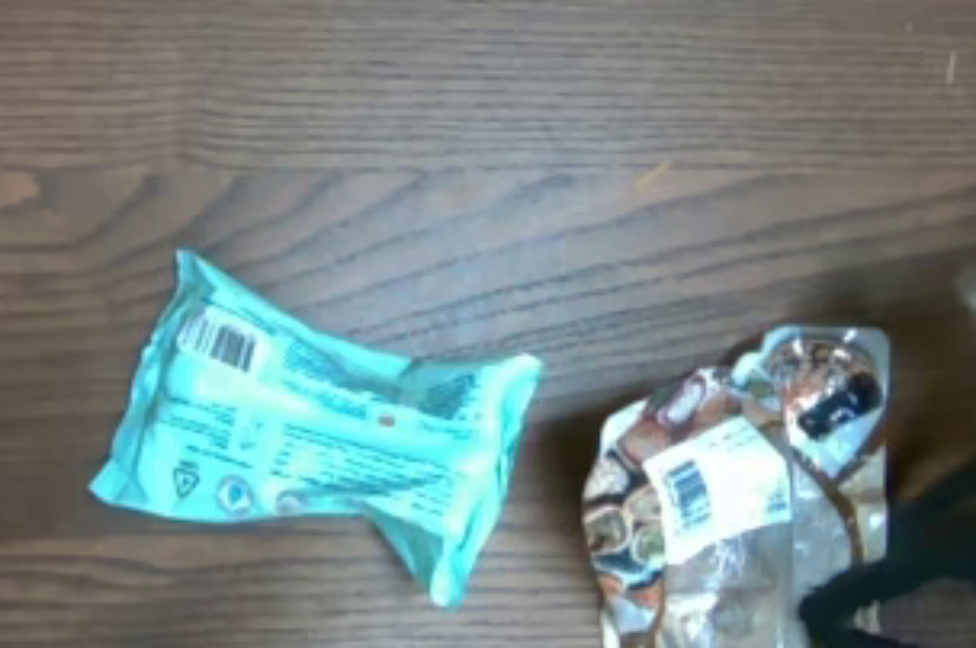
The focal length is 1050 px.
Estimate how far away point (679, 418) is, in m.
0.343
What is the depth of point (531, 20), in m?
0.383
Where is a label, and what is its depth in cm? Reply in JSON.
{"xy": [720, 473], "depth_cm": 33.9}
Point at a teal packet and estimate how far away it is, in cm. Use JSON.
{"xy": [287, 425], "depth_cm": 32.7}
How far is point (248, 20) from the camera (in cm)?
36.6
